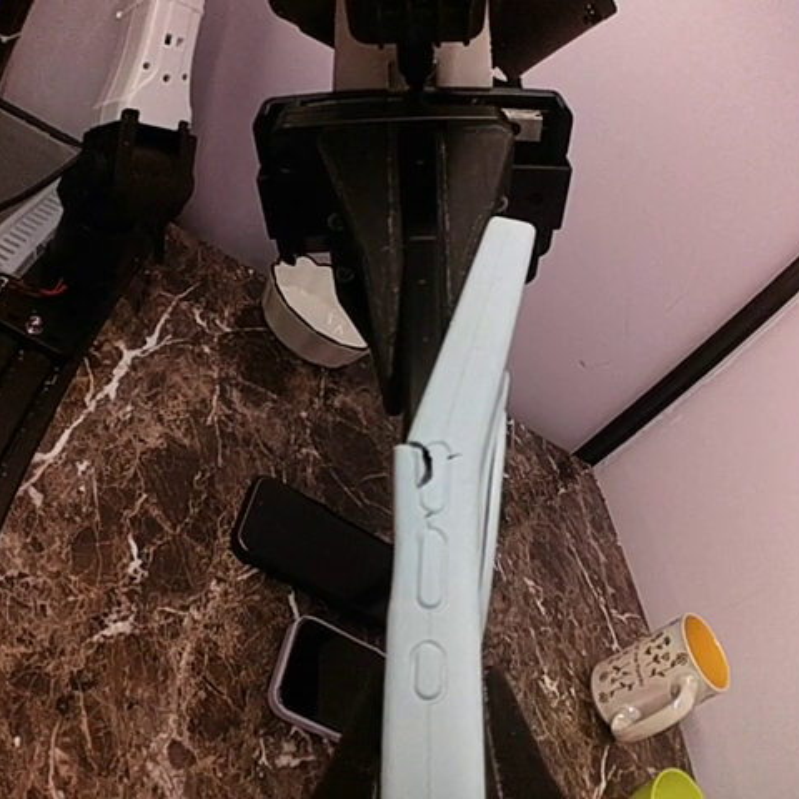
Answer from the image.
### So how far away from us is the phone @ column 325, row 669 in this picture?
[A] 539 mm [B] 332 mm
[B] 332 mm

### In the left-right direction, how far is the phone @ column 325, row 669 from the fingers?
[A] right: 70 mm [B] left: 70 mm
[B] left: 70 mm

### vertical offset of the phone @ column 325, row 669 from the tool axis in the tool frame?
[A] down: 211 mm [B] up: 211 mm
[A] down: 211 mm

